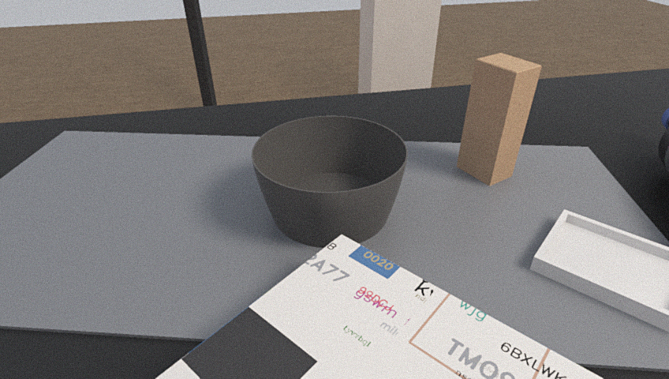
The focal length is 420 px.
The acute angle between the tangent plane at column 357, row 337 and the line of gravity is 90°.
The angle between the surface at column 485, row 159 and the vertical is 0°.
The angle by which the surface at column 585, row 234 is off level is 1°.
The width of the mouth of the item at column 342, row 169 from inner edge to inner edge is 12 cm.
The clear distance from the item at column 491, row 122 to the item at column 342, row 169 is 8 cm.
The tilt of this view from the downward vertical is 56°.
